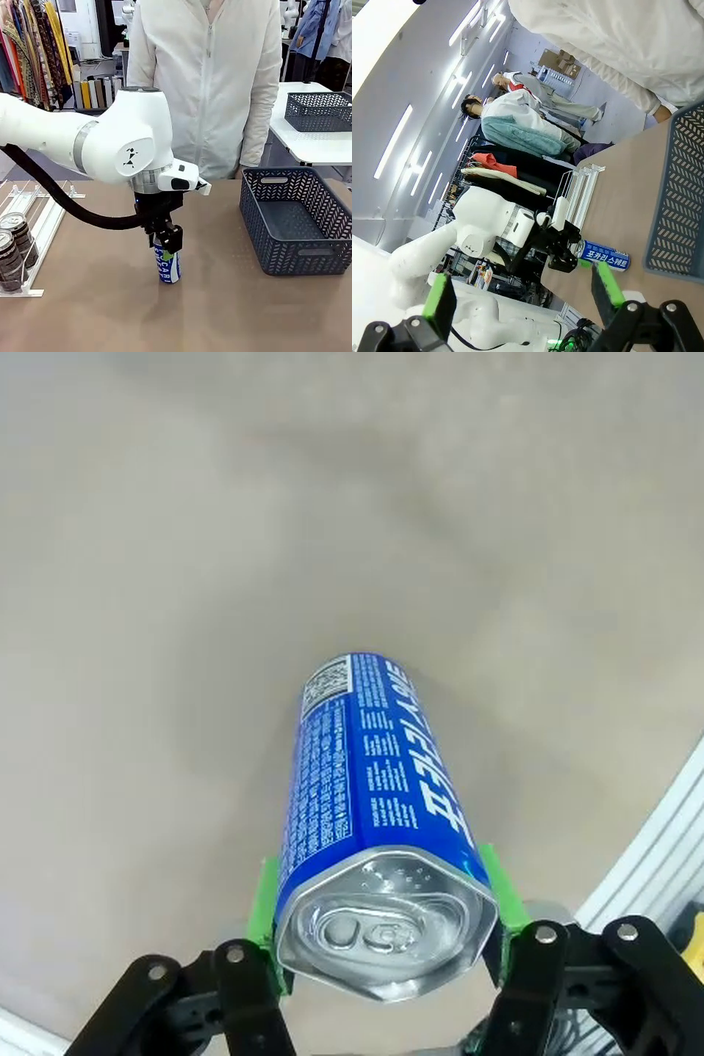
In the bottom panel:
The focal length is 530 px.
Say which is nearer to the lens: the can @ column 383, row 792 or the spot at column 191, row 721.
The can @ column 383, row 792, by the look of it.
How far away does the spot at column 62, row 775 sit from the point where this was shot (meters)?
Approximately 0.233 meters.
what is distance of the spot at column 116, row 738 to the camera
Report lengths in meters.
Its depth is about 0.230 meters.
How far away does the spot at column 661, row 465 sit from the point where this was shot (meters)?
I'd say 0.211 meters.
